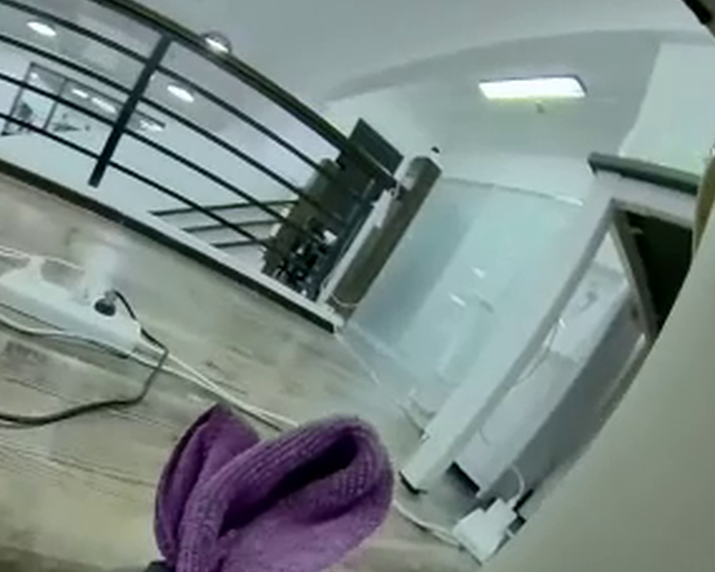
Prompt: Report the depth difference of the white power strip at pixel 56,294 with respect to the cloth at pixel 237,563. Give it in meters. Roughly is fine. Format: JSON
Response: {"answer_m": 0.4}

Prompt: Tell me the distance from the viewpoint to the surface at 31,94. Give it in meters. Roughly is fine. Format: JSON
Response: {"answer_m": 1.4}

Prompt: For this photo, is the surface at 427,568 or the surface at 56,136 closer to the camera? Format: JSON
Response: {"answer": "surface at 427,568"}

